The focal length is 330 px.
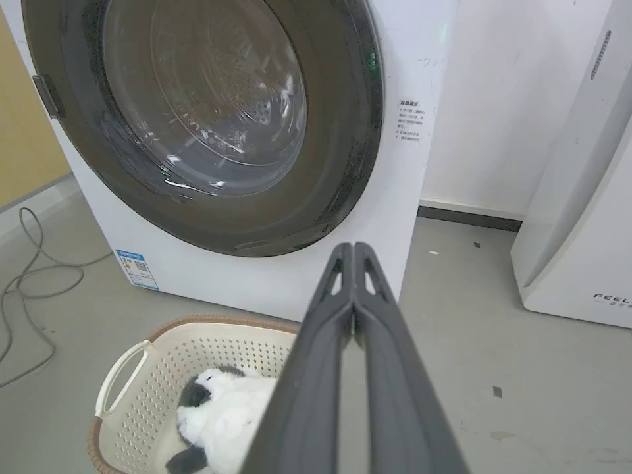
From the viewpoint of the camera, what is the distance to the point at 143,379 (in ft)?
1.67

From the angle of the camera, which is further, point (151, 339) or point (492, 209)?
point (492, 209)

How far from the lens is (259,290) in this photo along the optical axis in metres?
0.65

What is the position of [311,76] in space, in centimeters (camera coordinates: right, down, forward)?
(-0.4, -17.8, 35.6)

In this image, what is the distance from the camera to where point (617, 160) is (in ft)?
1.50

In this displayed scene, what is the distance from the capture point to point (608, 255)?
1.803 feet

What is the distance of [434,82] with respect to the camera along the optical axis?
0.34m

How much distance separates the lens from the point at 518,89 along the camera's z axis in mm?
723

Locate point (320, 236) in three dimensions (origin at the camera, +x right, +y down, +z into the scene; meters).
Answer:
(0.008, -0.001, 0.463)

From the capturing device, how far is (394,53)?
33.4 cm

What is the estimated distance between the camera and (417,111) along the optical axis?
36.1cm

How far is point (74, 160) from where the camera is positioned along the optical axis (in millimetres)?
586

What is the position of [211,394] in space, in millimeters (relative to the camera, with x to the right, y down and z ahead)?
(-155, 235, 501)

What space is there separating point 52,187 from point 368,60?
124.2cm

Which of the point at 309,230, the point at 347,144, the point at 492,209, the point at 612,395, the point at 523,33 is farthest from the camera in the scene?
the point at 492,209

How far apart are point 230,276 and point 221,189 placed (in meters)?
0.19

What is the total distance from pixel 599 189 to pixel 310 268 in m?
0.51

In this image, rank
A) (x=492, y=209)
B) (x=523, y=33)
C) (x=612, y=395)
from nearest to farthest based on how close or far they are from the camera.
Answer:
(x=612, y=395) < (x=523, y=33) < (x=492, y=209)

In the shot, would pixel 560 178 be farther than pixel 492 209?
No

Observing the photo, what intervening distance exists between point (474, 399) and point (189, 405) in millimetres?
489

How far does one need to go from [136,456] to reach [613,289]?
88.8 cm

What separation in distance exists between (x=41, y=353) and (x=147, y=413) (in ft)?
1.15
